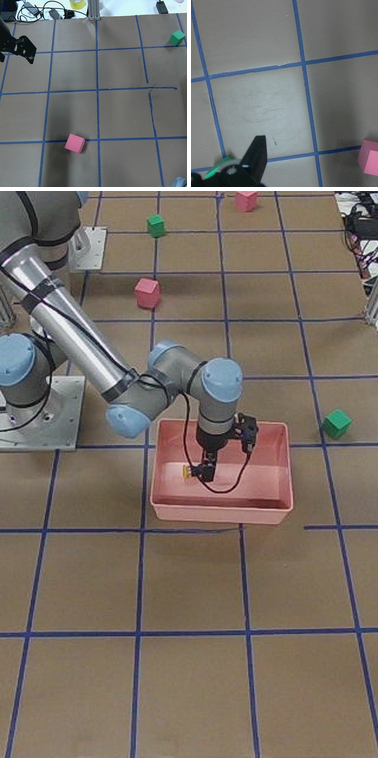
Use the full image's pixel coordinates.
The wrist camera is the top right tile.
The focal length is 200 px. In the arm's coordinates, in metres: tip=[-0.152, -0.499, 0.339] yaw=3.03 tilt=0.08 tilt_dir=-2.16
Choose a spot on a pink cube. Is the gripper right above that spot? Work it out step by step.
Pink cube: at (374, 159)
Where the gripper would land: (314, 88)
Error right in the picture ~ 0.135 m
Error up in the picture ~ -0.165 m
Picture right, in the arm's axes = (cos(yaw), sin(yaw)) = (cos(3.03), sin(3.03)) = (-0.994, 0.111)
Picture up, in the arm's axes = (-sin(yaw), cos(yaw)) = (-0.111, -0.994)
Move = error right * picture right + error up * picture up = 0.135 * (-0.994, 0.111) + (-0.165) * (-0.111, -0.994) = (-0.116, 0.179) m
Goal = tip + move = (-0.152, -0.499) + (-0.116, 0.179) = (-0.268, -0.320) m
Distance to move = sqrt((-0.116)**2 + 0.179**2) = 0.213 m
Lined up (within 0.02 m)? 0.213 >= 0.02, so no
